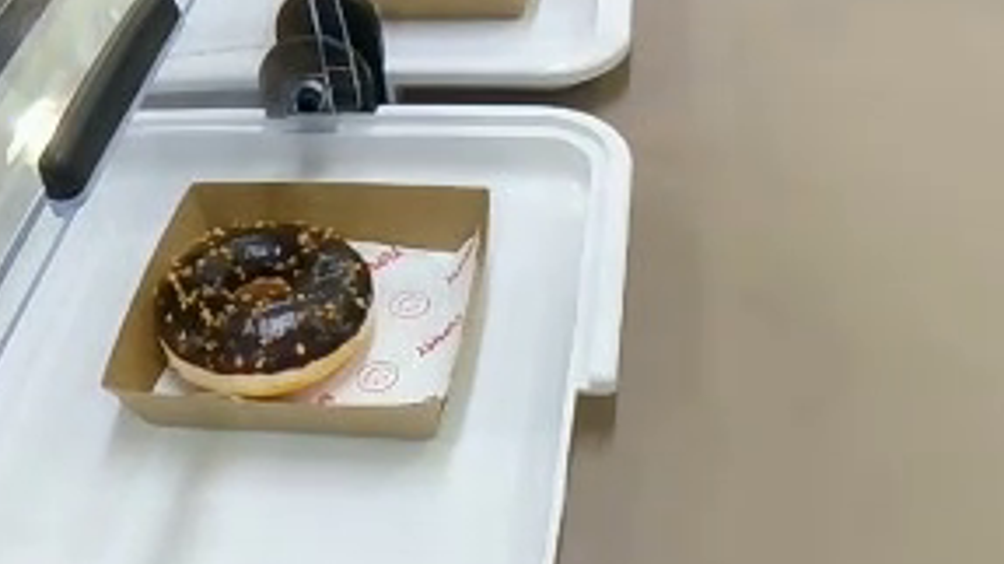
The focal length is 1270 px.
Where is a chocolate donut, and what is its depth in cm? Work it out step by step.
Position in the image: (260, 306)
Opposite edges: (159, 311), (369, 311)
Span in the image = 369 - 159 = 210 px
Physical span ≈ 8.8 cm
Distance = focal length × physical span / span in the image = 1270 × 8.8 / 210 = 53.2 cm
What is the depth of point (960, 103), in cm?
60.5
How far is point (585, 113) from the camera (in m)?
0.591
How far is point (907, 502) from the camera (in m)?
0.449
